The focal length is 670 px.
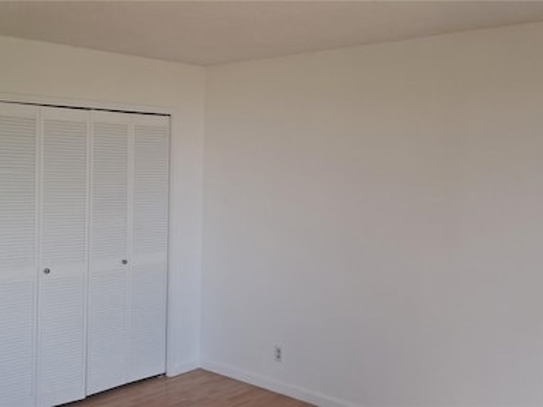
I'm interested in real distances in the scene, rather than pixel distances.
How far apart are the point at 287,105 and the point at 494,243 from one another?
5.21 feet

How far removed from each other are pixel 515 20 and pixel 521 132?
558 millimetres

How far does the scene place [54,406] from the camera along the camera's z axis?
4162 millimetres

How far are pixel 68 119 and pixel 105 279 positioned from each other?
3.56ft

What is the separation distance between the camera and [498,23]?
11.5 feet

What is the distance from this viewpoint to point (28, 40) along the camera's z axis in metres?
3.81

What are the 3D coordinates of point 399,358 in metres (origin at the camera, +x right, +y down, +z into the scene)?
(0.75, 0.91, 4.06)

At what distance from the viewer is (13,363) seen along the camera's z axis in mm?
3914

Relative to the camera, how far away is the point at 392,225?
160 inches

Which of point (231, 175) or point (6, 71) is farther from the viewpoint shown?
point (231, 175)

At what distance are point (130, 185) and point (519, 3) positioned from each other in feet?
8.53

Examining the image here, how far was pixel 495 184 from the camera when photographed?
3678 millimetres

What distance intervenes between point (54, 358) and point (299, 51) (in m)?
2.48

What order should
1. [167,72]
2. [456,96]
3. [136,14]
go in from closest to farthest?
[136,14] → [456,96] → [167,72]

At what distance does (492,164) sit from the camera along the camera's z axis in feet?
12.1

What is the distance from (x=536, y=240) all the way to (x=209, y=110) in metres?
2.42

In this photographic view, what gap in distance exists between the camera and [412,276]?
13.1 ft

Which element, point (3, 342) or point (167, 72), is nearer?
point (3, 342)

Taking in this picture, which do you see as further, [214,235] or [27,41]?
[214,235]

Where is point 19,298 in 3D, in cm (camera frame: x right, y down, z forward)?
(-151, 57, 391)

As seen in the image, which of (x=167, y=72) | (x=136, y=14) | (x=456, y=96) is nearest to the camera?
(x=136, y=14)

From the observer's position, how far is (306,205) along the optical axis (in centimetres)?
443

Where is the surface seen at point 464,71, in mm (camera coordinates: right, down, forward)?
(1032, -712, 3751)
